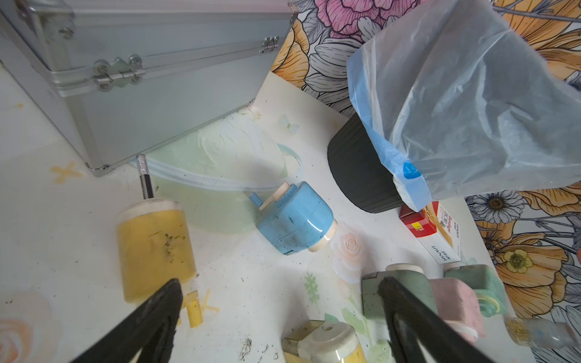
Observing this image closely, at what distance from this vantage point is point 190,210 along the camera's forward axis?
0.245 meters

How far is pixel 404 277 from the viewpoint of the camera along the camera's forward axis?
272mm

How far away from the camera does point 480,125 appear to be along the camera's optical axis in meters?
0.215

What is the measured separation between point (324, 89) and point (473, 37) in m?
0.315

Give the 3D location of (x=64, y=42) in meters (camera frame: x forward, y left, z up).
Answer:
(0.110, 0.119, 0.067)

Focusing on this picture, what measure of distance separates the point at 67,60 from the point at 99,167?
117 mm

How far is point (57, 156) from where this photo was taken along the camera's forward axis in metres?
0.204

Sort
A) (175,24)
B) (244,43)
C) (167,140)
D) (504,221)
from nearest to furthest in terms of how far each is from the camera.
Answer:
(175,24), (244,43), (167,140), (504,221)

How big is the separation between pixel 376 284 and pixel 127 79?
364mm

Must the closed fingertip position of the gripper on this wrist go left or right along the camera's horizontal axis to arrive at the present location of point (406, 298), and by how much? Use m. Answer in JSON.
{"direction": "right", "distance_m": 0.047}

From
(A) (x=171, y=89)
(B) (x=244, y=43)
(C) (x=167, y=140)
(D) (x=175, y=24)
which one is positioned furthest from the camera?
(C) (x=167, y=140)

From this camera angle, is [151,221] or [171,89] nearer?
[151,221]

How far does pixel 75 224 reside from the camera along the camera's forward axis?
0.620ft

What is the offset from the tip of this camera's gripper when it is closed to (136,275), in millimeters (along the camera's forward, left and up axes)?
(38, 97, -11)

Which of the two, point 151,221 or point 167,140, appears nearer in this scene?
point 151,221

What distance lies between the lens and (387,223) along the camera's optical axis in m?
0.430

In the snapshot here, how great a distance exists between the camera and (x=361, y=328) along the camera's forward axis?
0.955ft

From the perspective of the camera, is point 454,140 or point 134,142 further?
point 454,140

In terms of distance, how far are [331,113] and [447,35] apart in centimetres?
29.1

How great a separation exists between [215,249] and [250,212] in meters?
0.064

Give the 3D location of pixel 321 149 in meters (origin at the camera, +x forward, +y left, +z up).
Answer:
(0.426, -0.078, 0.051)

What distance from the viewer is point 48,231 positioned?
17.8 centimetres

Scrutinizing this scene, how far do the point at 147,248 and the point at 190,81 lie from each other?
0.152 m

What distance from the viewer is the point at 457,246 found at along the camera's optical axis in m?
0.442

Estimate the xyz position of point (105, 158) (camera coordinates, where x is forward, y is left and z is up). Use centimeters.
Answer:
(20.1, 17.6, 1.5)

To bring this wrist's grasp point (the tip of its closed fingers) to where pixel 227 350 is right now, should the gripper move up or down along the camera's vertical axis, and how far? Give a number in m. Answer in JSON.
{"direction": "down", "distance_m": 0.113}

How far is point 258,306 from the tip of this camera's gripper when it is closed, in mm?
170
